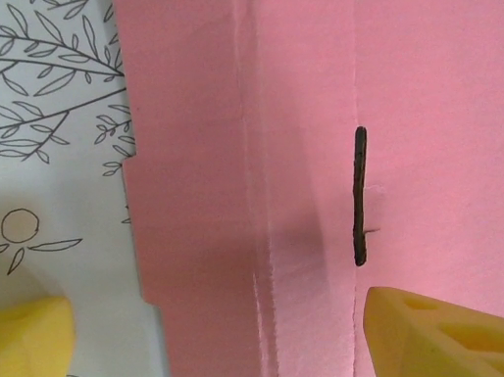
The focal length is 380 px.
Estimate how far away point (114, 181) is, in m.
0.091
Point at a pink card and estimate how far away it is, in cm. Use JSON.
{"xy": [284, 129], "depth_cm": 9.2}
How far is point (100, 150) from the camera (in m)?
0.089
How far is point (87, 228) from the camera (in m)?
0.092
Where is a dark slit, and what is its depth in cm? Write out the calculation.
Location: (360, 196)
Edges: (360, 126), (360, 265)
Size in the image = 265 - 126 = 139 px
Physical size: about 4.1 cm
Distance = focal length * physical size / size in the image = 380 * 4.1 / 139 = 11.2 cm
